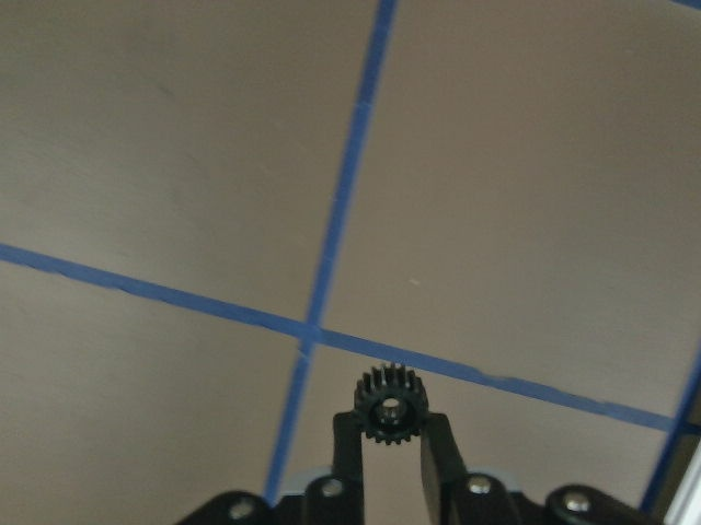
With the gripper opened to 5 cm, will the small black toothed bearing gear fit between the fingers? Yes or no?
Yes
